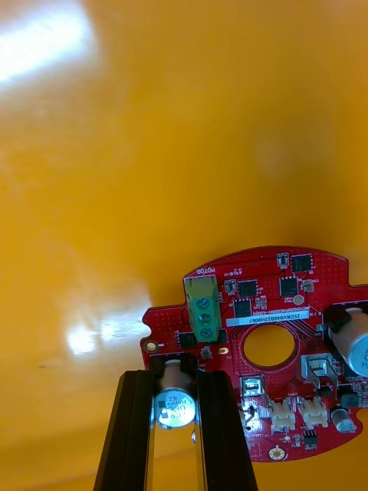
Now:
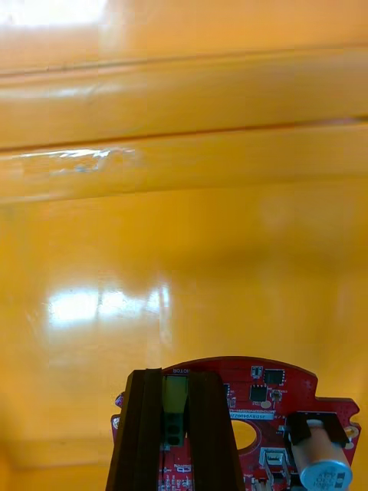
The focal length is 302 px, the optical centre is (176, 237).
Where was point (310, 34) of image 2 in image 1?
out of view
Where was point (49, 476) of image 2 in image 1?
out of view
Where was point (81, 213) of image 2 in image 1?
out of view
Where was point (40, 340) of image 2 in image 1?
out of view
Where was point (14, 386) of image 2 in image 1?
out of view
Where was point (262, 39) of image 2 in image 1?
out of view
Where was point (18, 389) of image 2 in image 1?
out of view
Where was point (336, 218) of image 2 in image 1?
out of view
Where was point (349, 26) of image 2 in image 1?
out of view
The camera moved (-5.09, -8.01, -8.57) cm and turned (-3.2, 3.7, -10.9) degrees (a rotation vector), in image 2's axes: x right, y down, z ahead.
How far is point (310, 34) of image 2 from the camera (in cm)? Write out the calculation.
In image 1: out of view, so can't triangulate
Depth by eye ≈ 12.3 cm
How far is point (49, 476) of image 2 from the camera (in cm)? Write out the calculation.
In image 1: out of view, so can't triangulate
Depth by eye ≈ 26.6 cm
